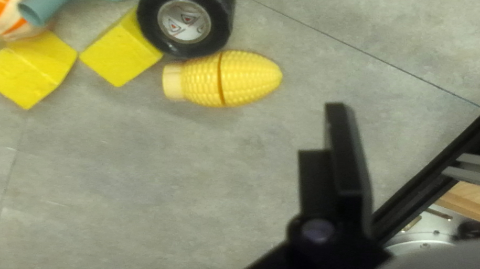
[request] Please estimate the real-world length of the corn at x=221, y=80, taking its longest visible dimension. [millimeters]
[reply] 79 mm or so.
